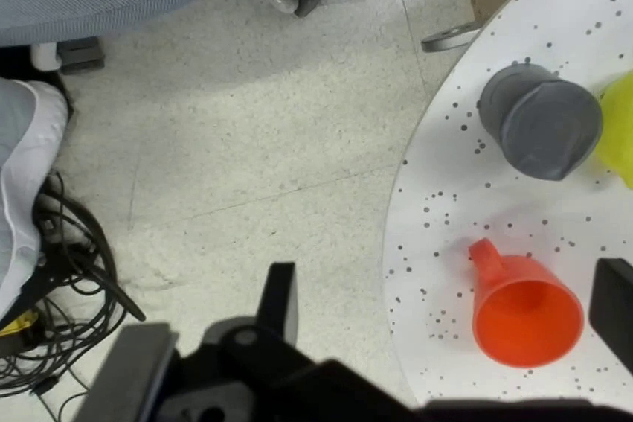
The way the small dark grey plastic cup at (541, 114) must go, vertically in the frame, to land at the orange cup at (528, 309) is down.
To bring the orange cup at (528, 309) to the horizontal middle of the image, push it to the left.
